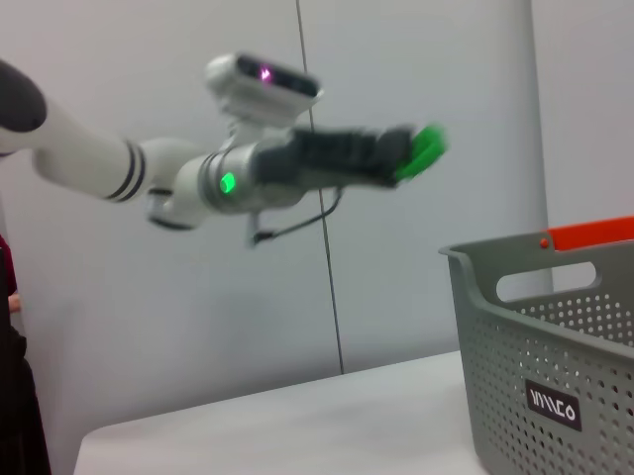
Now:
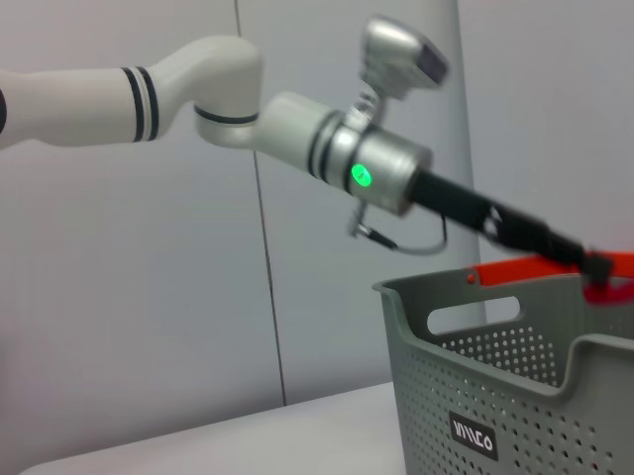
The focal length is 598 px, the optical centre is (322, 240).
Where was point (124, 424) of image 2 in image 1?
[186, 387]
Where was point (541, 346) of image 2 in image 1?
[619, 315]
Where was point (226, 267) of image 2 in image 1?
[284, 234]
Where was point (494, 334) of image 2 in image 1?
[568, 302]
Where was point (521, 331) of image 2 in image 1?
[597, 298]
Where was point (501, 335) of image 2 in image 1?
[576, 303]
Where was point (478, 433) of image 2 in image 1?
[559, 403]
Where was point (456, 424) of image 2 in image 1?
[533, 392]
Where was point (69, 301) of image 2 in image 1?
[132, 267]
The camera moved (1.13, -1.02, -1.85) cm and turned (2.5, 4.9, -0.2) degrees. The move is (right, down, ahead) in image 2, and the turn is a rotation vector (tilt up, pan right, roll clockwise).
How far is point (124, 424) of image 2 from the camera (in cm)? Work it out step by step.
Match in image 1: (186, 387)
Lens distortion: small
With the camera's turn undone = (186, 387) rotated by (-2.5, -4.9, 0.2) degrees = (128, 418)
Parallax in y = 418 - 424 = -6 px, too small to triangulate
Depth ≈ 80.4 cm
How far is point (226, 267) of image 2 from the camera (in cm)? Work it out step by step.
Match in image 1: (284, 234)
Lens distortion: small
With the camera's turn undone = (284, 234) rotated by (-2.5, -4.9, 0.2) degrees = (232, 260)
Parallax in y = 260 - 267 = -7 px, too small to triangulate
Depth ≈ 84.8 cm
